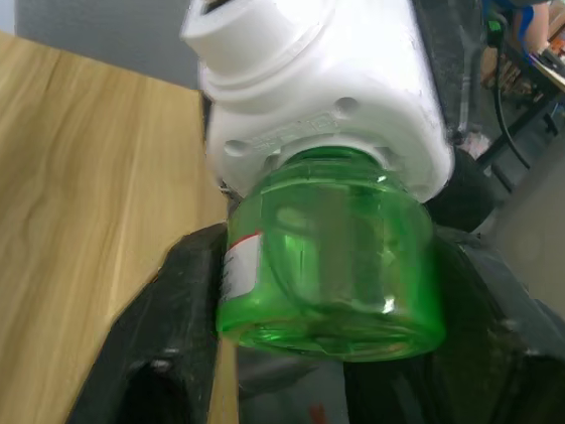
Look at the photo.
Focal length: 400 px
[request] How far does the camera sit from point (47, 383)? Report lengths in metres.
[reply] Point (47, 383) sits 0.257 m from the camera.
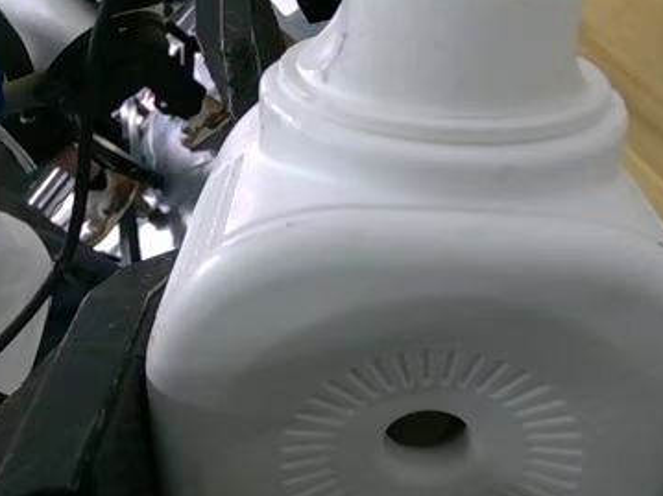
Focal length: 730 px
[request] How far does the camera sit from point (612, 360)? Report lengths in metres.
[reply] Point (612, 360) sits 0.064 m from the camera.
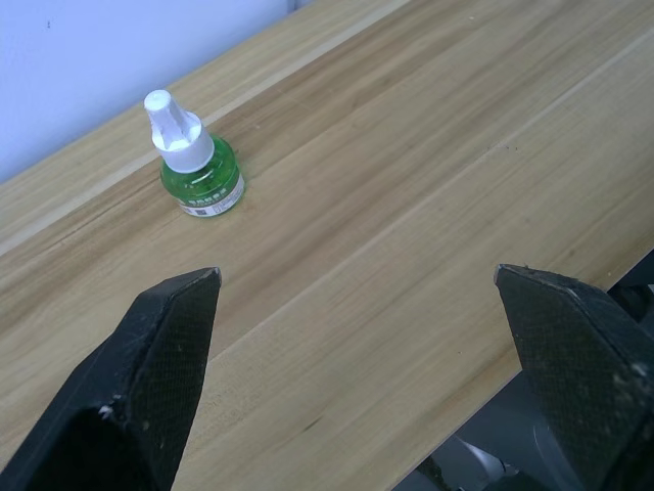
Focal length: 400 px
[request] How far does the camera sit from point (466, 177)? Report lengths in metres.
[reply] Point (466, 177) sits 0.239 m from the camera.
